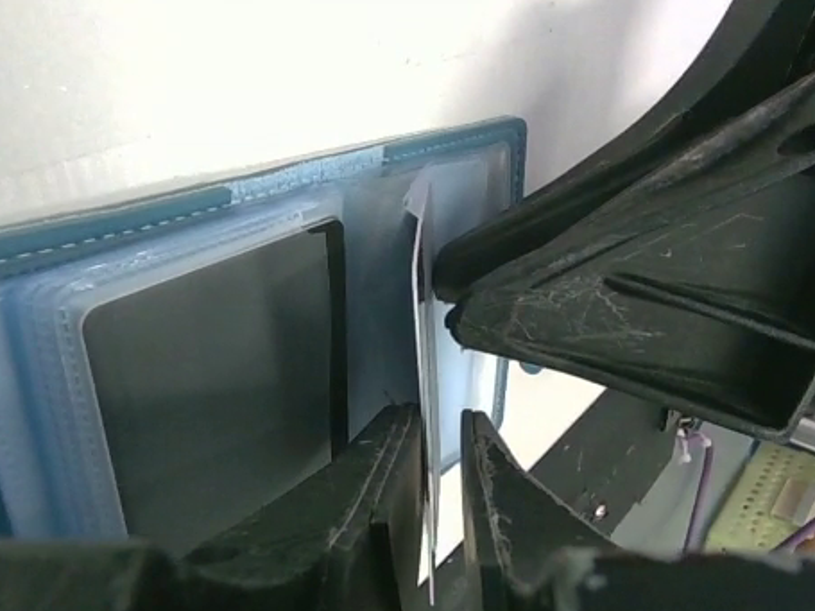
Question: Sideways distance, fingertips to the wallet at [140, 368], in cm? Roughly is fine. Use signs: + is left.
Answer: 5

